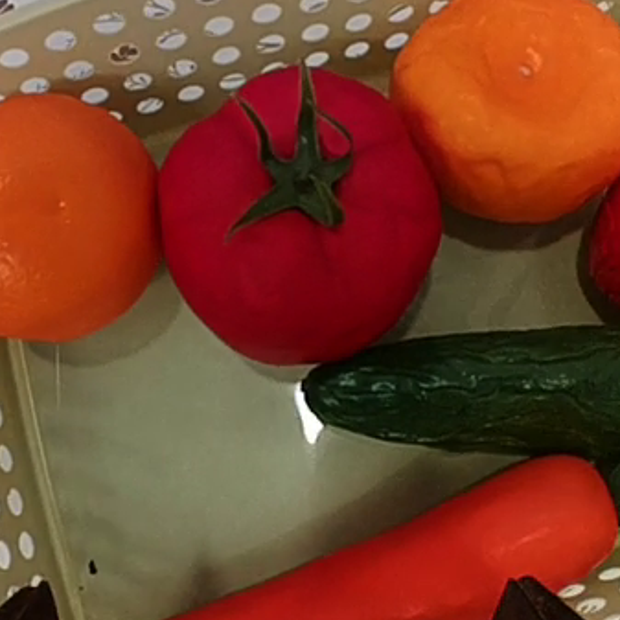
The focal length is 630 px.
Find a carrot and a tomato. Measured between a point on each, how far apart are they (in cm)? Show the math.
Carrot: at (376, 582), depth ≈ 16.2 cm
Tomato: at (298, 219), depth ≈ 15.0 cm
Gap across the image ≈ 10.1 cm
Depth gap = 16.2 − 15.0 = 1.2 cm
Total distance = √(gap across the image² + depth gap²) = √(10.1² + 1.2²) = 10.2 cm
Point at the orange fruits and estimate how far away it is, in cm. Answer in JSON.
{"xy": [37, 216], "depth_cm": 15.0}
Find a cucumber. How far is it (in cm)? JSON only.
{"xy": [505, 390], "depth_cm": 16.4}
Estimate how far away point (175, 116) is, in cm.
21.6
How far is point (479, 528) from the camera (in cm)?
15.9
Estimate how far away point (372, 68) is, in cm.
21.8
